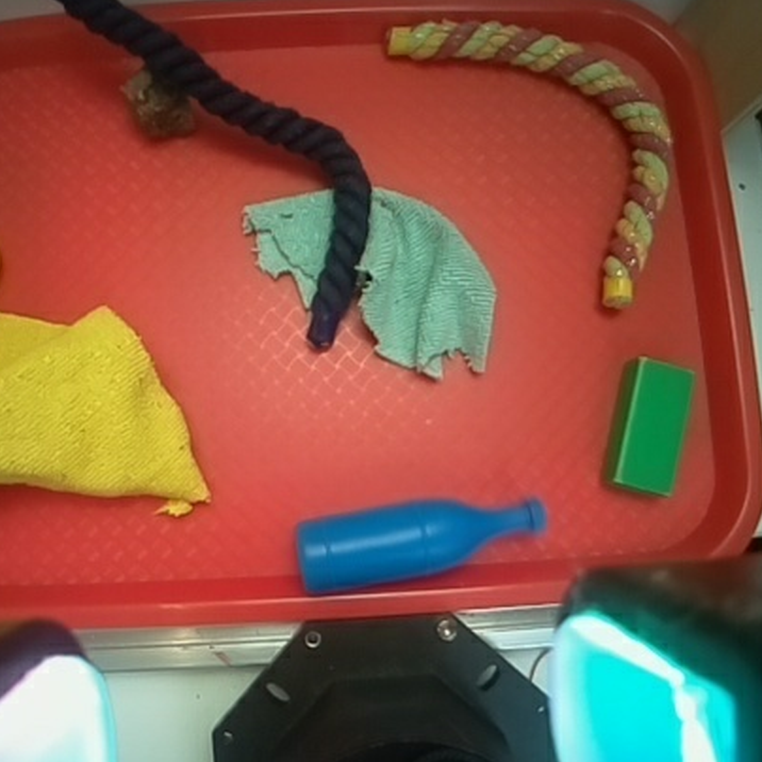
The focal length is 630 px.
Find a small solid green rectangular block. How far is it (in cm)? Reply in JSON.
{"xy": [651, 425], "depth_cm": 30.7}
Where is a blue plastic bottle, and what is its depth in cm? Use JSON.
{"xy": [406, 540], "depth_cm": 28.5}
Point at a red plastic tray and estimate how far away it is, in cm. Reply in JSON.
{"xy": [48, 189], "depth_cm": 32.4}
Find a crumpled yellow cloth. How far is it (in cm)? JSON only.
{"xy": [48, 423], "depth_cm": 28.7}
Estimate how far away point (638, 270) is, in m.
0.315
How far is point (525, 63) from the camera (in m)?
0.325
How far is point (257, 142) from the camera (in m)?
0.328
